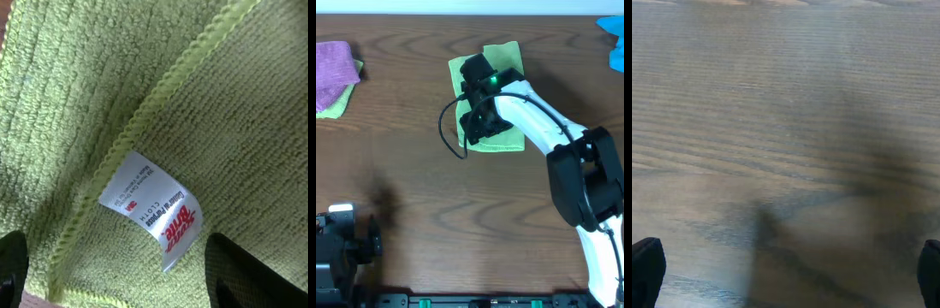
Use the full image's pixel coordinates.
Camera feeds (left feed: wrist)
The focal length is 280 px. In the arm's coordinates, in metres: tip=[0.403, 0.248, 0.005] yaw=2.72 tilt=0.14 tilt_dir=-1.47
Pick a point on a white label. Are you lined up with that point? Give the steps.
White label: at (155, 210)
Going straight down, the gripper lands at: (114, 241)
Gap right in the picture ~ 0.013 m
Gap up in the picture ~ 0.018 m
Picture right, in the arm's axes = (cos(yaw), sin(yaw)) = (cos(2.72), sin(2.72)) = (-0.912, 0.409)
Picture up, in the arm's axes = (-sin(yaw), cos(yaw)) = (-0.409, -0.912)
Move = gap right * picture right + gap up * picture up = 0.013 * (-0.912, 0.409) + 0.018 * (-0.409, -0.912) = (-0.019, -0.011) m
New position = tip + move = (0.403, 0.248) + (-0.019, -0.011) = (0.384, 0.237) m
Distance to move = sqrt((-0.019)**2 + (-0.011)**2) = 0.022 m
Lined up (within 0.02 m)? 0.022 >= 0.02, so no
